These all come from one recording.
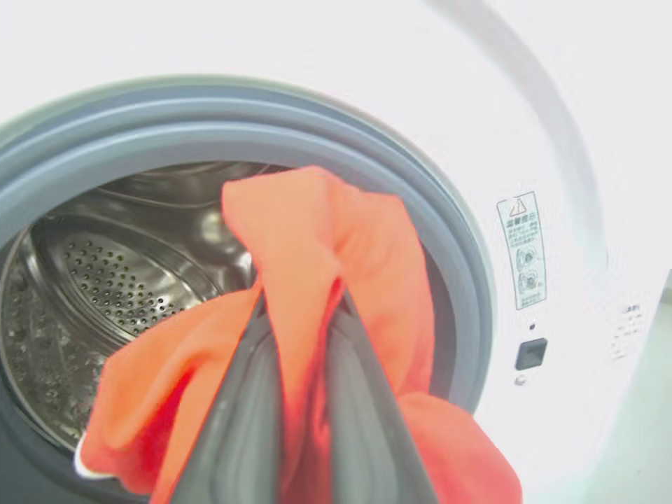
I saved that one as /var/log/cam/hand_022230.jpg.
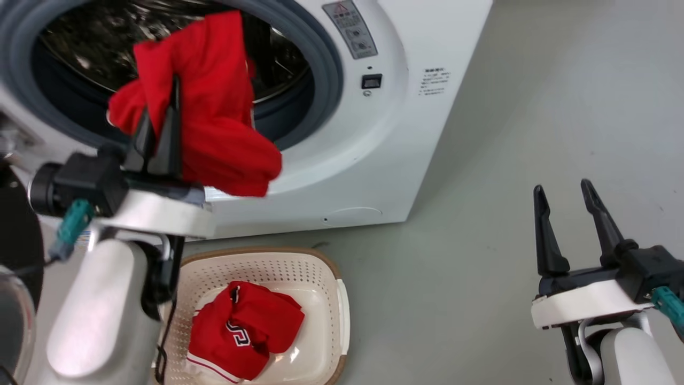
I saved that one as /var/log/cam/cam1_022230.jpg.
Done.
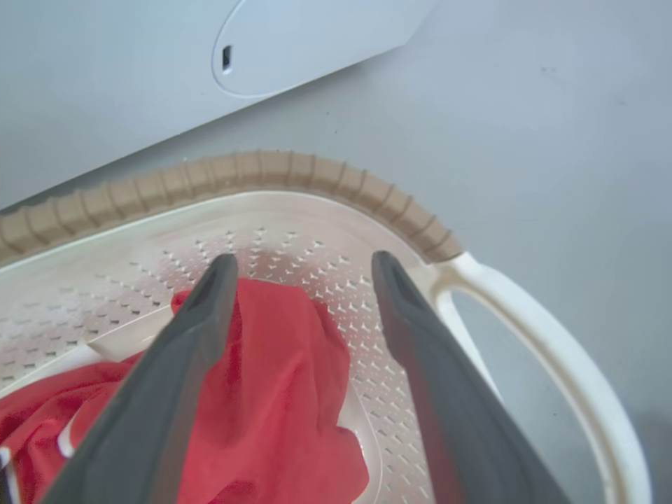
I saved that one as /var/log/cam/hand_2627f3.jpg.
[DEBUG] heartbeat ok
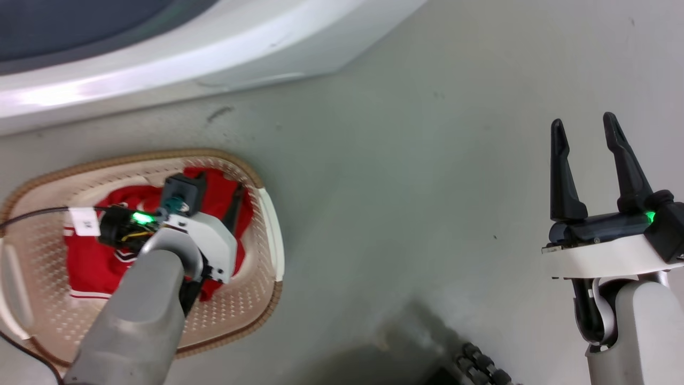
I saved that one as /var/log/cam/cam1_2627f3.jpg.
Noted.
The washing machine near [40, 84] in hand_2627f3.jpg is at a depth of 4.8 inches.
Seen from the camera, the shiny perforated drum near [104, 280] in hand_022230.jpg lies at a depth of 20.3 inches.
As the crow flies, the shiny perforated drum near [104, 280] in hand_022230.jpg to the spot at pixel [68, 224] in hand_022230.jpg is 4.0 inches.
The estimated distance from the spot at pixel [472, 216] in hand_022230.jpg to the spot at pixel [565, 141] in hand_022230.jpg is 2.4 inches.
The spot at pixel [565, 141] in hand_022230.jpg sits 7.4 inches from the camera.
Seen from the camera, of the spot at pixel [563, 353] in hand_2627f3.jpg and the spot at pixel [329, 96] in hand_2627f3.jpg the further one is the spot at pixel [329, 96] in hand_2627f3.jpg.
